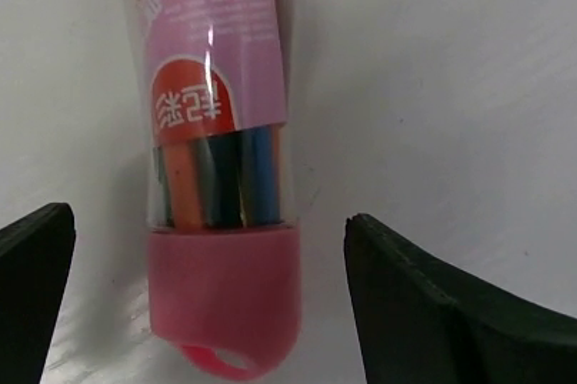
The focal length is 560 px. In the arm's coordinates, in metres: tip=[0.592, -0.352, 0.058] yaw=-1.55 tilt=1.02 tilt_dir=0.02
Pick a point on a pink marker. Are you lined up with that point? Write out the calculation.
Pink marker: at (214, 97)
Spot straight below the gripper: (205, 222)
Offset right in the picture ≈ 0.002 m
Offset up in the picture ≈ 0.031 m
Picture right, in the arm's axes = (cos(yaw), sin(yaw)) = (cos(-1.55), sin(-1.55)) = (0.021, -1.000)
Picture up, in the arm's axes = (-sin(yaw), cos(yaw)) = (1.000, 0.021)
Move = offset right × picture right + offset up × picture up = 0.002 × (0.021, -1.000) + 0.031 × (1.000, 0.021) = (0.031, -0.001) m
New position = tip + move = (0.592, -0.352) + (0.031, -0.001) = (0.623, -0.353) m
Distance to move = √(0.031² + (-0.001)²) = 0.031 m
Lined up (within 0.02 m)? 0.031 ≥ 0.02, so no
